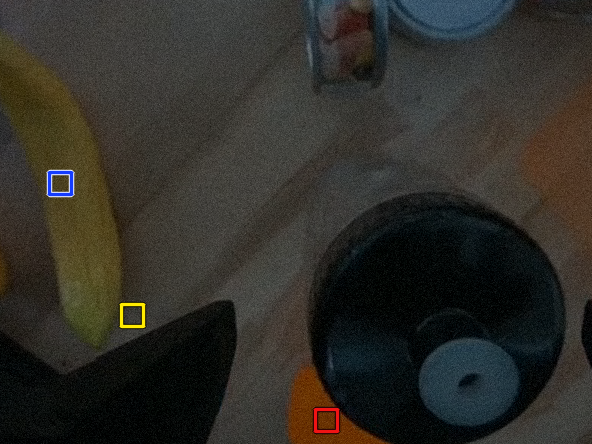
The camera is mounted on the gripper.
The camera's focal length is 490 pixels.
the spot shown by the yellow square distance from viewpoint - 34 cm.
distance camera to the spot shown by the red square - 29 cm.
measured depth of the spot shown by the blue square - 30 cm.
